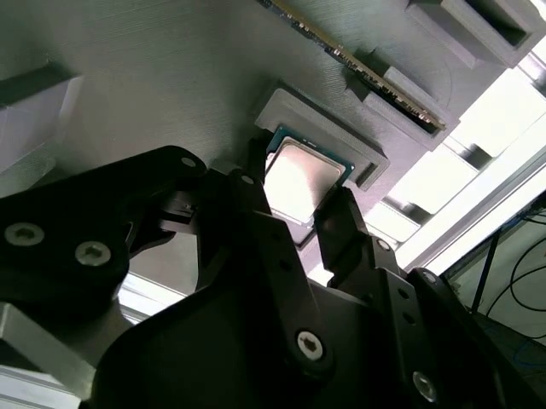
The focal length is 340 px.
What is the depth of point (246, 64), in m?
0.132
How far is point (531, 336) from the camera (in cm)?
136.4
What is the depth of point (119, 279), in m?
0.066
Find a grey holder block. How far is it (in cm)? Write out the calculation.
Position in the image: (287, 108)
Edge pixels: (266, 102), (382, 172)
Size in pixels = √((382 − 266)² + (172 − 102)²) = 135 px
Actual size ≈ 5.7 cm
Depth = focal length × actual size ÷ size in pixels = 340 × 5.7 ÷ 135 = 14.4 cm
